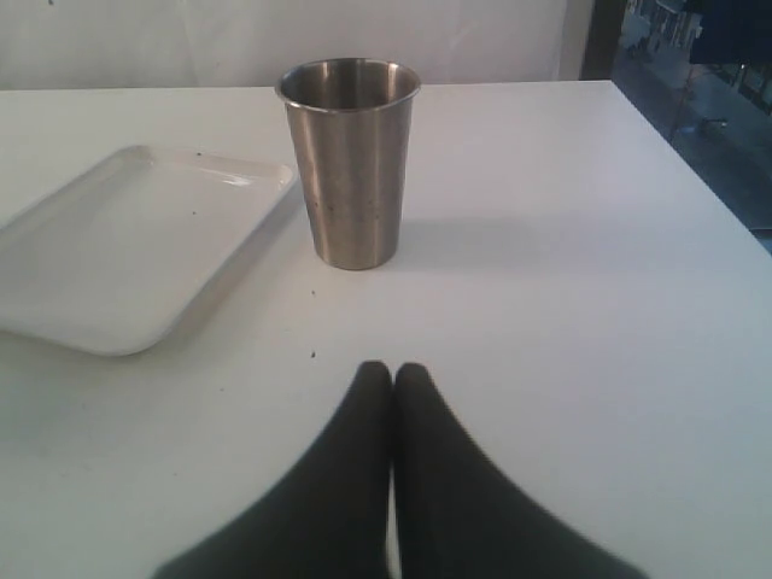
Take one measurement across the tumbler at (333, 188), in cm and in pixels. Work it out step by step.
Real size ≈ 13.7 cm
Endpoints: (323, 260), (352, 58)
Size in pixels = √((352 − 323)² + (260 − 58)²) = 204 px
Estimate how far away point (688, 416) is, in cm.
30.9
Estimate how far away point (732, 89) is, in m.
2.511
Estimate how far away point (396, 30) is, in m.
0.694
